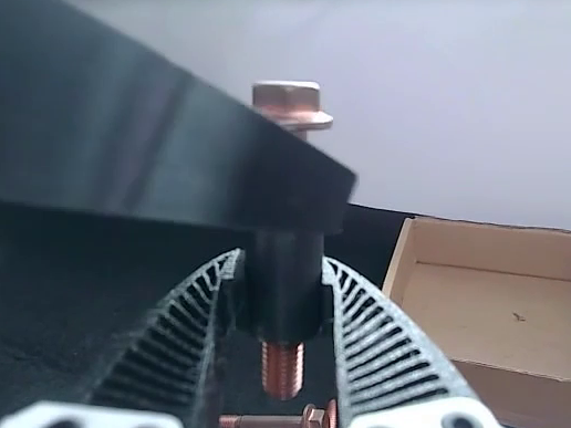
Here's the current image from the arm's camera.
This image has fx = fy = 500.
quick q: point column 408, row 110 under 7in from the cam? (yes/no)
No.
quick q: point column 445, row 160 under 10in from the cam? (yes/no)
No.
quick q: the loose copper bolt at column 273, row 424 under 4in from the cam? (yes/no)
No.
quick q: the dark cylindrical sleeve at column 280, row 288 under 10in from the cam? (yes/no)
Yes.
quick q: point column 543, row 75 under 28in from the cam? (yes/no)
Yes.
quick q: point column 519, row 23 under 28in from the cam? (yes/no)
Yes.
